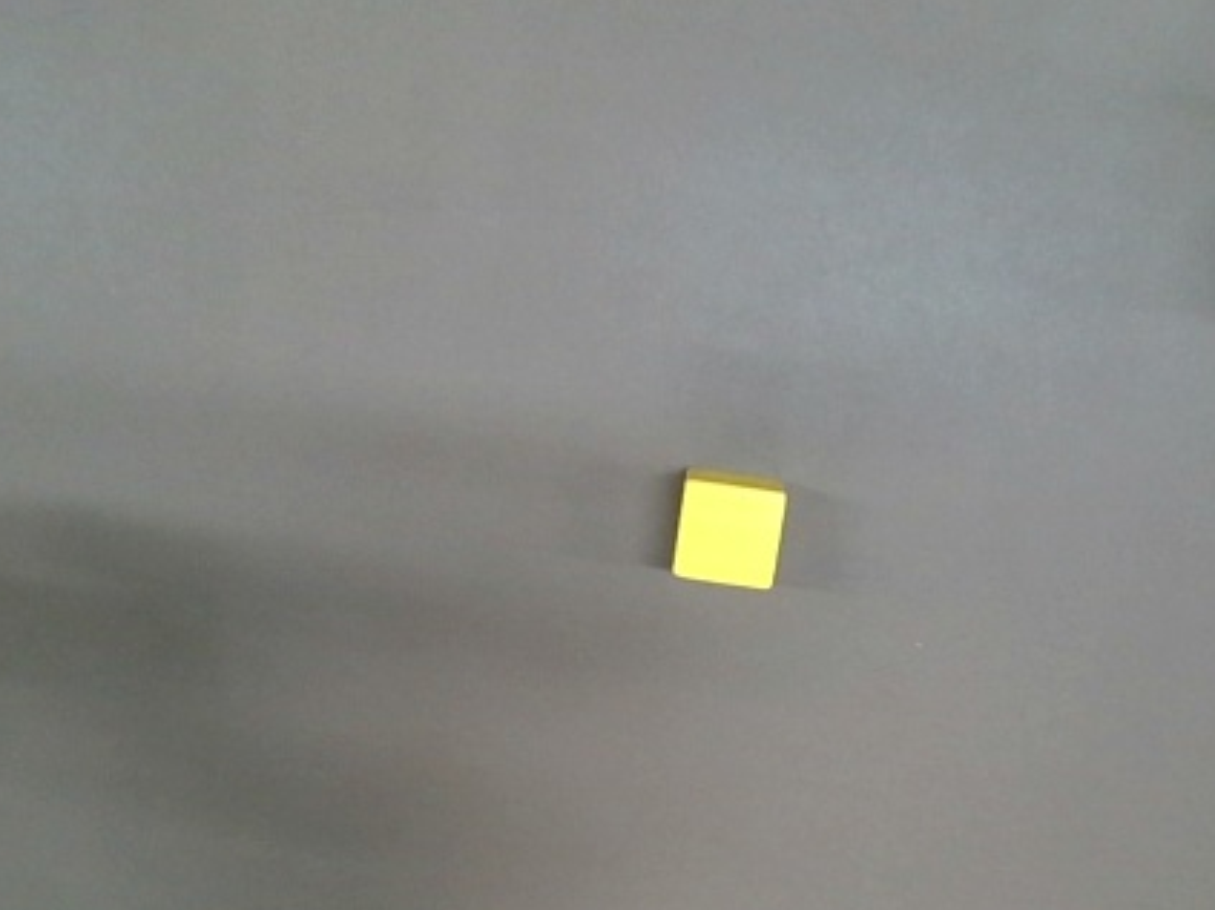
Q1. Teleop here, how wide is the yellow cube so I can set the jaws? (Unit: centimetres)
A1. 5

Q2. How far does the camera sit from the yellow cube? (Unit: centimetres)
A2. 54

